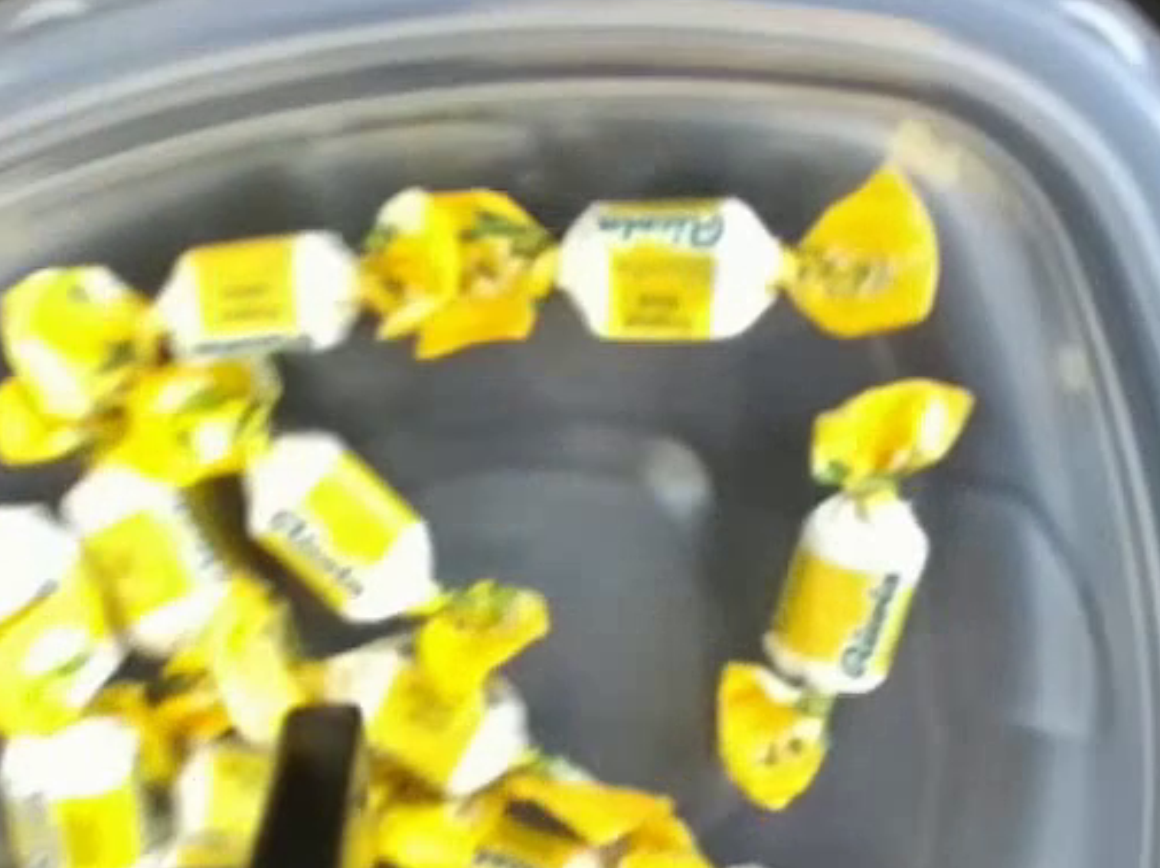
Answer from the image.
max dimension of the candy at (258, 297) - 27 mm.
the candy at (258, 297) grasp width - 14 mm.
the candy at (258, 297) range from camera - 217 mm.
